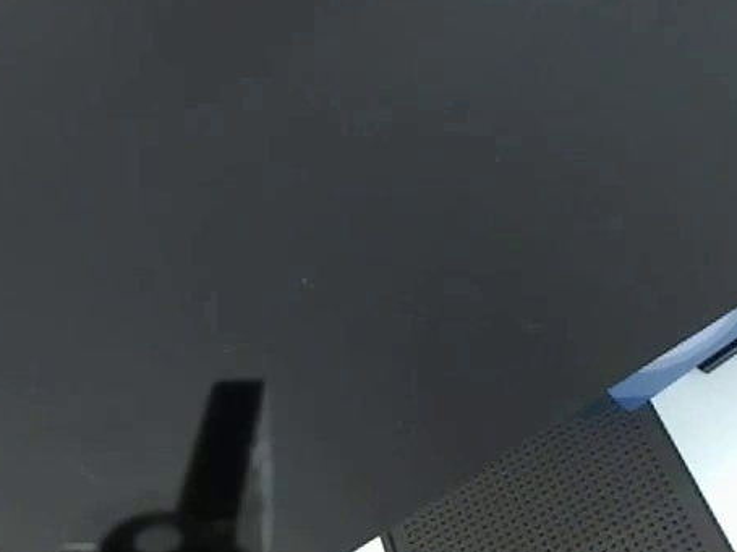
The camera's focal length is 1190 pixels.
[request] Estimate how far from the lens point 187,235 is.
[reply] 0.558 m.
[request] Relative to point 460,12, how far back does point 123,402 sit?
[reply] 0.104 m.
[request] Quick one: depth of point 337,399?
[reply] 0.655 m.
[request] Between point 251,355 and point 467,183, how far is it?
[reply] 0.145 m.
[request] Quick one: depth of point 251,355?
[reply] 0.620 m.
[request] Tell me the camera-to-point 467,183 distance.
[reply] 0.577 m.
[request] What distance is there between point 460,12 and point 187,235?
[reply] 0.163 m.
